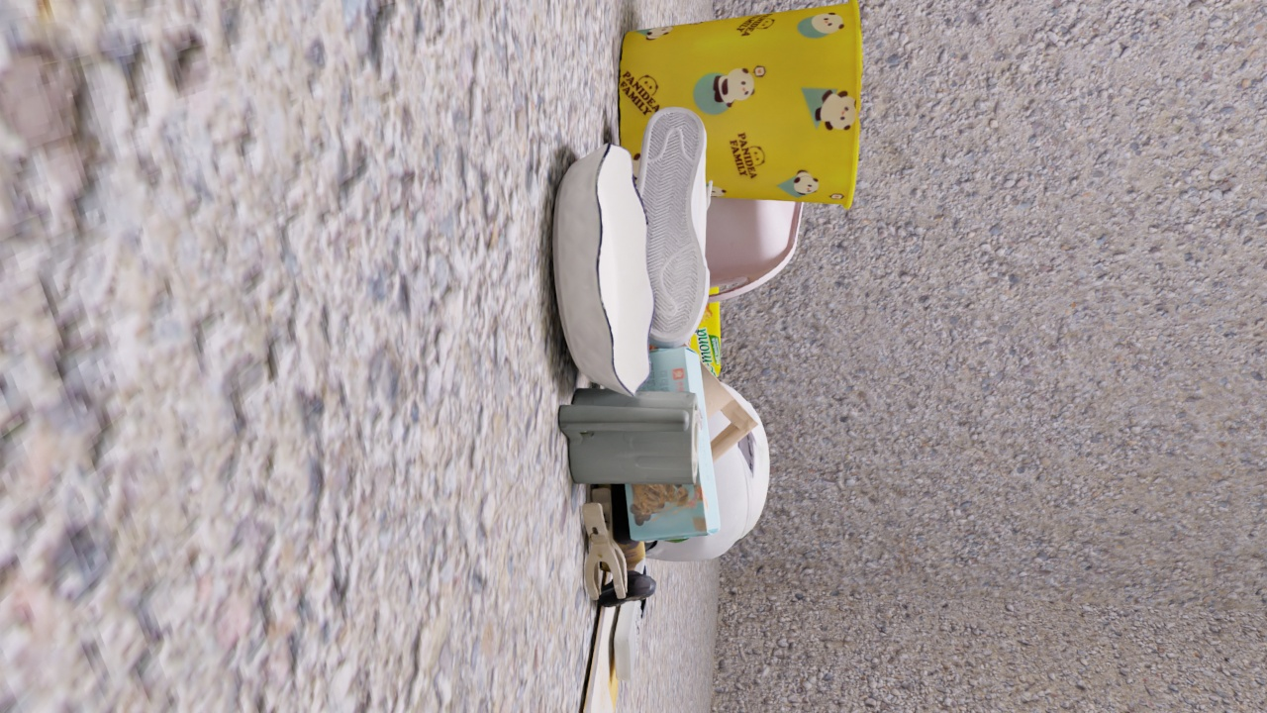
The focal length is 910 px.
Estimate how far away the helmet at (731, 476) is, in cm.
118.1
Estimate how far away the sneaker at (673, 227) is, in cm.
90.5
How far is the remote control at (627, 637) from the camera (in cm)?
99.1
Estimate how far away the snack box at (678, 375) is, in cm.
84.9
